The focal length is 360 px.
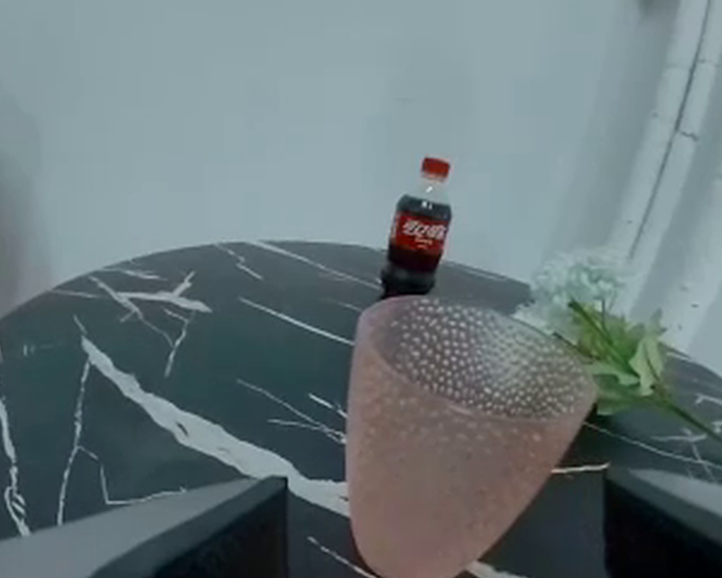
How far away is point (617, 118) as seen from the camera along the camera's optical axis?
0.813 m

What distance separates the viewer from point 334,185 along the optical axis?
750 mm

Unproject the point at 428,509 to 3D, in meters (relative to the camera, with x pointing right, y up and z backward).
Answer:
(0.016, -0.060, -0.088)

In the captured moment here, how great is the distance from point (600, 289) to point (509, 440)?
190 mm

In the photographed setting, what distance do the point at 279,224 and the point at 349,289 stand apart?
0.394 metres

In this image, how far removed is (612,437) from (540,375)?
180mm

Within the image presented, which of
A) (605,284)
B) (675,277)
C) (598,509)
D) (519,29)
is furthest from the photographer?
(519,29)

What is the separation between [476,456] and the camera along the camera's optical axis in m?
0.077

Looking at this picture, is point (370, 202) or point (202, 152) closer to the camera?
point (202, 152)

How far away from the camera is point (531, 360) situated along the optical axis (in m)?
0.118

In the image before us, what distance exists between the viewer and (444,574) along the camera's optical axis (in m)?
0.111

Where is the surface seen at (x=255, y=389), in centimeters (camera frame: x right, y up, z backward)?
(-6.7, -6.2, -22.5)

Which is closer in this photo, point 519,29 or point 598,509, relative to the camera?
point 598,509

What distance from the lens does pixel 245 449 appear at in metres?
0.177

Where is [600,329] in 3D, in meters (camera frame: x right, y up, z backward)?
(0.184, -0.031, -0.237)

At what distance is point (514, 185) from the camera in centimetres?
83.6

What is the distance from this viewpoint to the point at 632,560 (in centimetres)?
5.0

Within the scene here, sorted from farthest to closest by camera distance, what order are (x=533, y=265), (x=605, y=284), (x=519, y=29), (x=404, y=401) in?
(x=533, y=265) → (x=519, y=29) → (x=605, y=284) → (x=404, y=401)

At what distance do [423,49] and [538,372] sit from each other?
0.775 metres

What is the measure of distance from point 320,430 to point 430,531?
0.116 metres

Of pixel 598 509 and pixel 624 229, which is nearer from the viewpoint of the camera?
pixel 598 509

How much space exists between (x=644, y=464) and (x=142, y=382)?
1.102 ft

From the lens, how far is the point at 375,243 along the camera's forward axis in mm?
814
